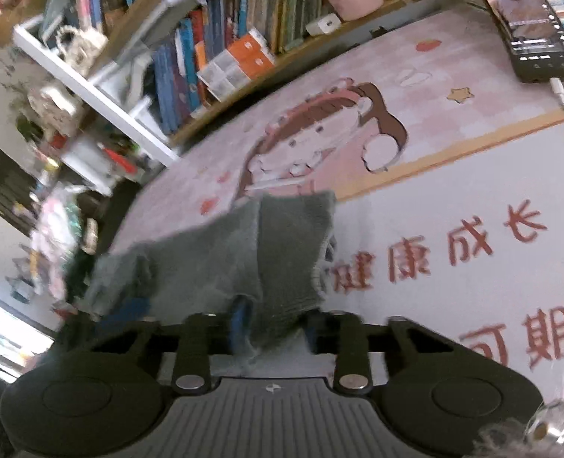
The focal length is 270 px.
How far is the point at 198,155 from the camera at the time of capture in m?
0.535

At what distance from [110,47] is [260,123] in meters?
0.404

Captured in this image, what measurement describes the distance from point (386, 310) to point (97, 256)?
73.5 cm

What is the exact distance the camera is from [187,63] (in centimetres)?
51.1

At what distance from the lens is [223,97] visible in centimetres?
52.0

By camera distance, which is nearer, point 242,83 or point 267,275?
point 267,275

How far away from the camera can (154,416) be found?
0.042m

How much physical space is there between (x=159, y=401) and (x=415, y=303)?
0.129 metres

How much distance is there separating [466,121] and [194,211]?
348mm

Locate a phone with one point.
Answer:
(534, 32)

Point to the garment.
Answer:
[243,255]

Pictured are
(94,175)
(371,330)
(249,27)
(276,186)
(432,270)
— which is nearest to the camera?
(371,330)

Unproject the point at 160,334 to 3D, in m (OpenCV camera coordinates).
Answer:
(-0.038, 0.033, 0.076)

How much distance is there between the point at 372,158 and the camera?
0.703 feet

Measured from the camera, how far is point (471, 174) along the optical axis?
14.7cm

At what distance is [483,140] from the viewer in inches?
5.96

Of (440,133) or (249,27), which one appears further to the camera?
(249,27)

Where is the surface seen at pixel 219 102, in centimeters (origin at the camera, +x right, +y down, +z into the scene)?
(-12.9, -26.5, 53.3)

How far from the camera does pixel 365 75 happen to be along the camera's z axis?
0.989ft
